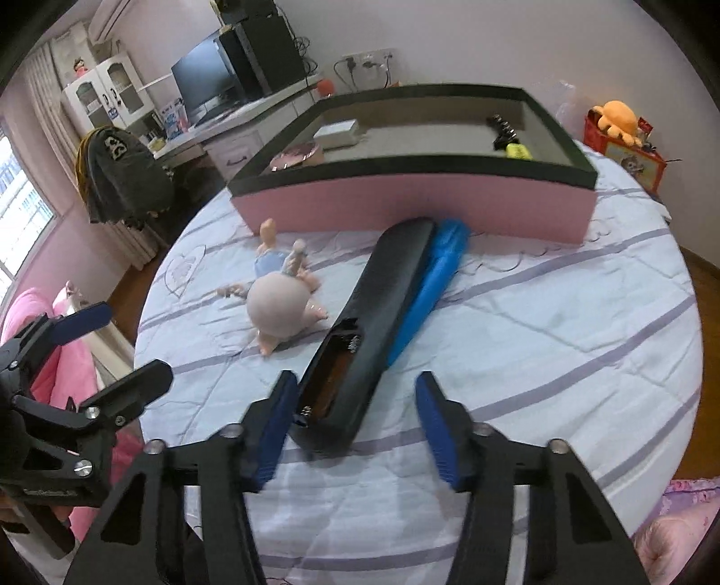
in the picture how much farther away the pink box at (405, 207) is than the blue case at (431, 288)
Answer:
~0.032 metres
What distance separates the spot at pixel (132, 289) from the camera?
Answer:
~1.653 metres
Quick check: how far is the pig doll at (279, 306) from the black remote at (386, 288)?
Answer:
~0.059 metres
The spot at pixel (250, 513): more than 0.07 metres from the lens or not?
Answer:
yes
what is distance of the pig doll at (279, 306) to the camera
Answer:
~0.150 metres
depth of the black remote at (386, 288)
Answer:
~0.144 metres
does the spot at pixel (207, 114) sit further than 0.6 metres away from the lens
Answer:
yes
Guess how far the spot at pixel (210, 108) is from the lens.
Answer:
~1.170 metres
